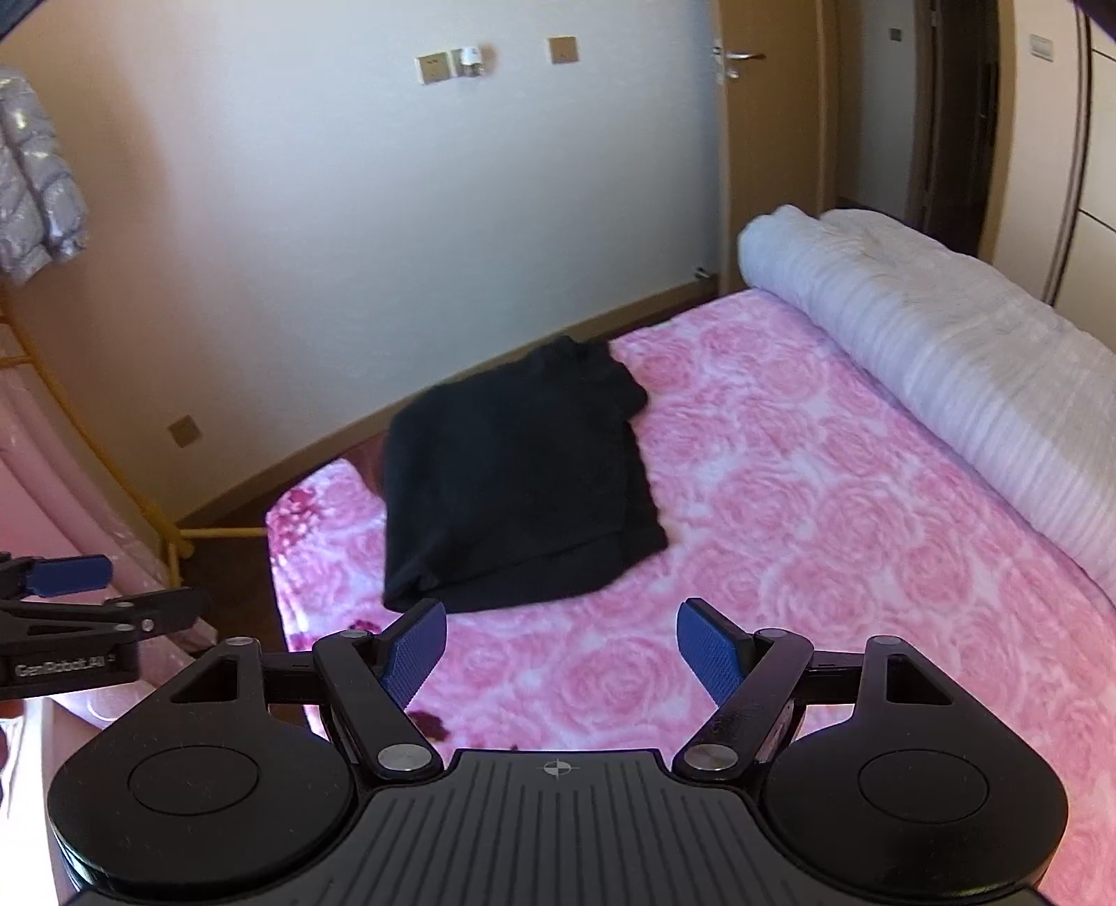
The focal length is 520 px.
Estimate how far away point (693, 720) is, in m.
0.41
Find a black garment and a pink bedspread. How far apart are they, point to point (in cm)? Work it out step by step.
Black garment: at (517, 492), depth: about 55.7 cm
Pink bedspread: at (815, 514), depth: about 53.6 cm
Gap across the image: about 33.3 cm
Depth gap = 55.7 - 53.6 = 2.1 cm
Straight-line distance = sqrt(gap across the image^2 + depth gap^2) = sqrt(33.3^2 + 2.1^2) = 33.4 cm
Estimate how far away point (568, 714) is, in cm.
42.4
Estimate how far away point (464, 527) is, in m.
0.53
